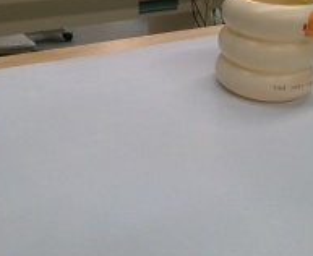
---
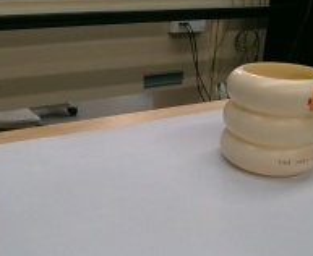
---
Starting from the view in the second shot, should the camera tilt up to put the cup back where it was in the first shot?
no

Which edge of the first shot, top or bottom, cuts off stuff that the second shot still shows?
top

